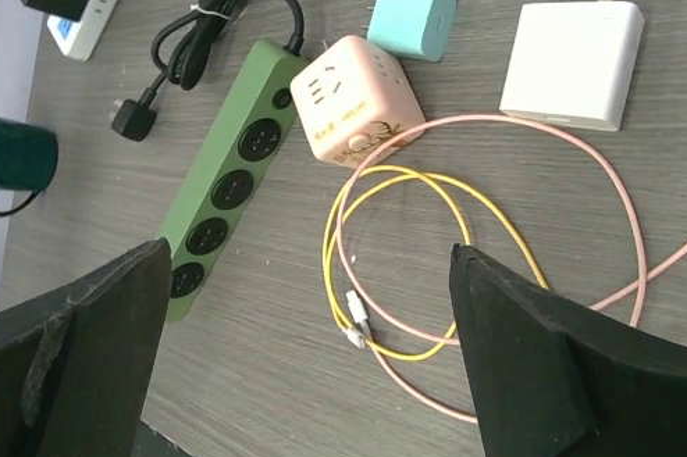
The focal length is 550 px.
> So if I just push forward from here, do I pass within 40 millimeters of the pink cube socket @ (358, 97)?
No.
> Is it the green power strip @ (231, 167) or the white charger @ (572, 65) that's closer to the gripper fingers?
The white charger.
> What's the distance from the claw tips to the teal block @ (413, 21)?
217 millimeters.
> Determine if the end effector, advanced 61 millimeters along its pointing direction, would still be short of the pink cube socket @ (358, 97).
Yes.
